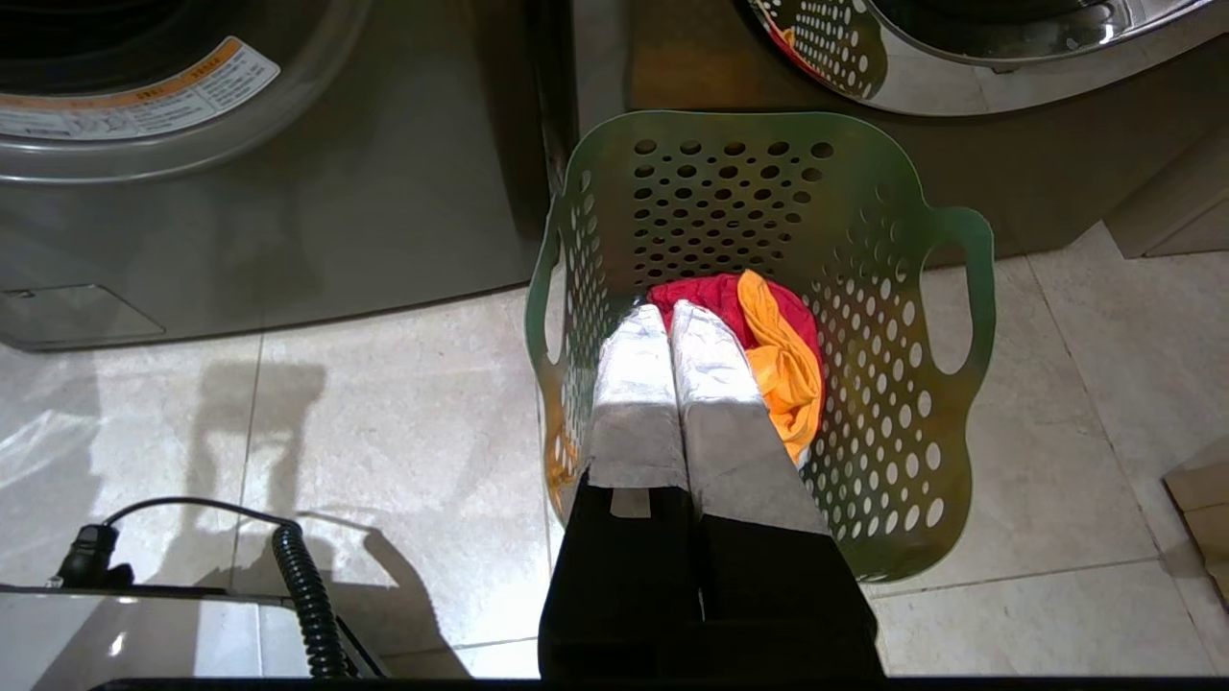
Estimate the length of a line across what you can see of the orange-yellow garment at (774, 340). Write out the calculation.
Real span ~ 18.5 cm
Opposite edges: (747, 270), (813, 437)
Span in pixels = sqrt((813 - 747)**2 + (437 - 270)**2) = 180 px
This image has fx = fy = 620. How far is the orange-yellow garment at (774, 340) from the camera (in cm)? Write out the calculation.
Depth = focal length * real span / span in pixels = 620 * 18.5 / 180 = 63.7 cm
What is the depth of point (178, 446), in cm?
73.5
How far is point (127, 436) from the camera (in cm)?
74.0
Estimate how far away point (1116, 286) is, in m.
0.838
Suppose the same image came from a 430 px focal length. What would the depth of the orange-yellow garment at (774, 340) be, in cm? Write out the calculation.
Depth = focal length * real span / span in pixels = 430 * 18.5 / 180 = 44.2 cm
